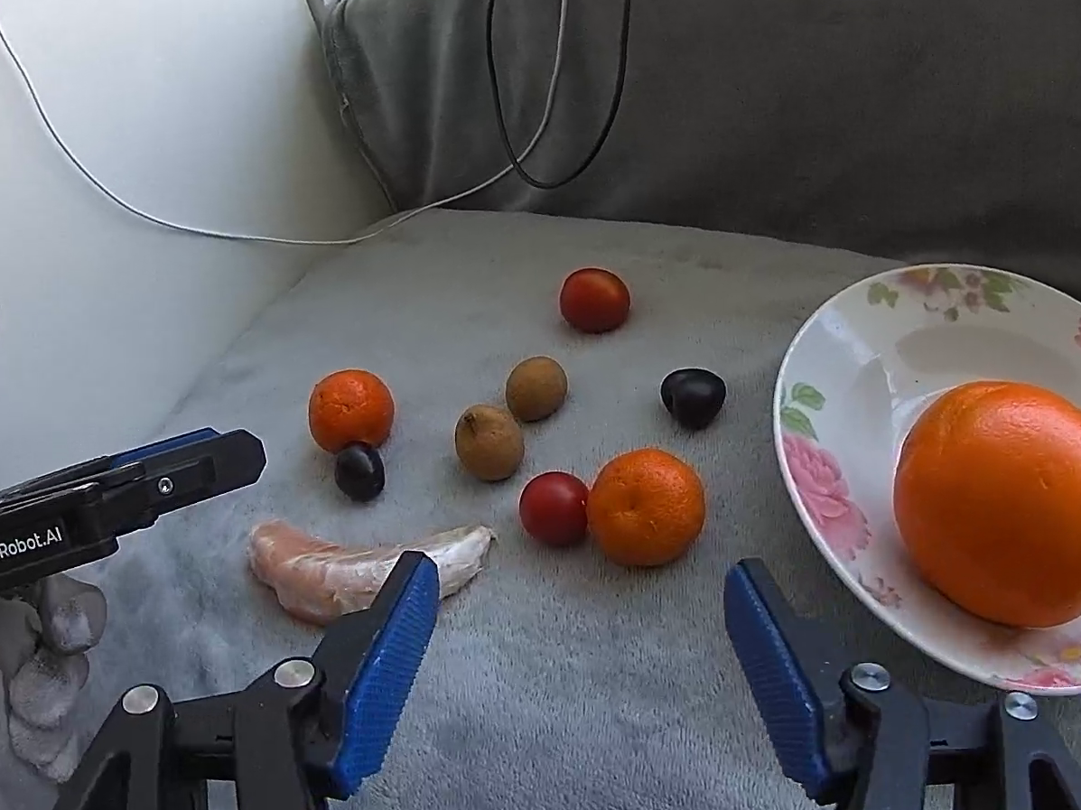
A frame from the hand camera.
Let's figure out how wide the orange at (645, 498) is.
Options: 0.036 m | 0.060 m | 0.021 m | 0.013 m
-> 0.036 m
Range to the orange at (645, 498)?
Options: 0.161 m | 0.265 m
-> 0.161 m
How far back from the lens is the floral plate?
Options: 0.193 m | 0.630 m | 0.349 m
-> 0.193 m
